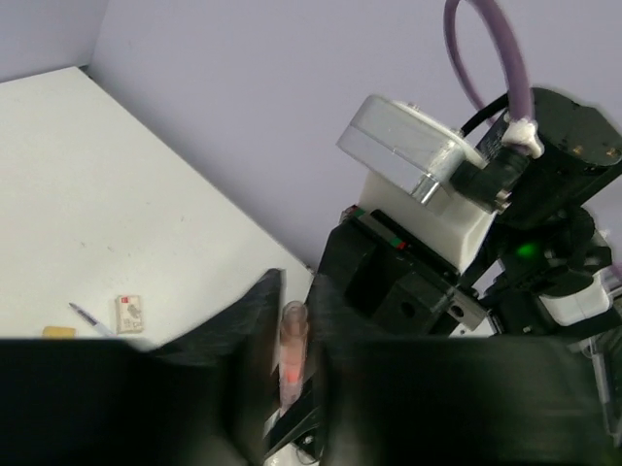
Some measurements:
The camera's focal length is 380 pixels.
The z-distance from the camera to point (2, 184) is 542 mm.
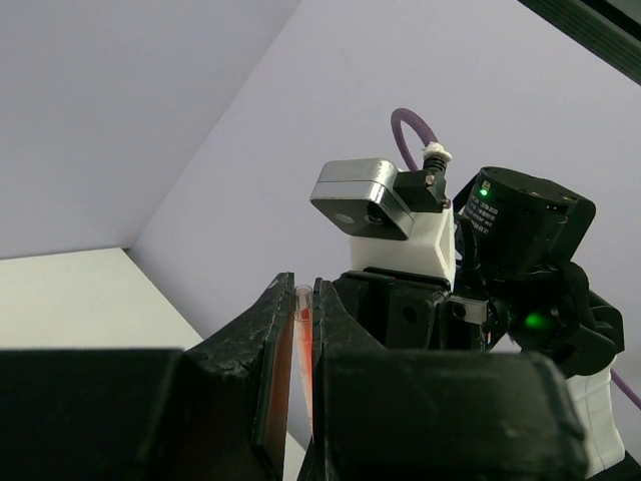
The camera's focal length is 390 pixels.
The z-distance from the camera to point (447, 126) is 698 mm.
